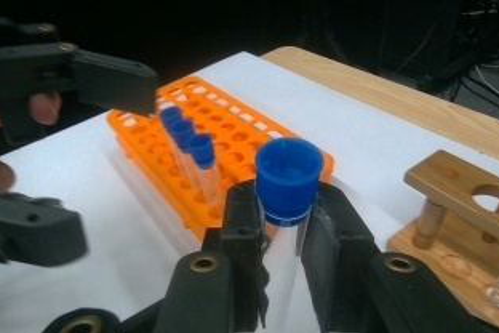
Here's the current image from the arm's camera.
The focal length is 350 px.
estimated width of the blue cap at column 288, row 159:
1.2 cm
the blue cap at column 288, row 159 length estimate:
1.7 cm
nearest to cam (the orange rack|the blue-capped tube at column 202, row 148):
The blue-capped tube
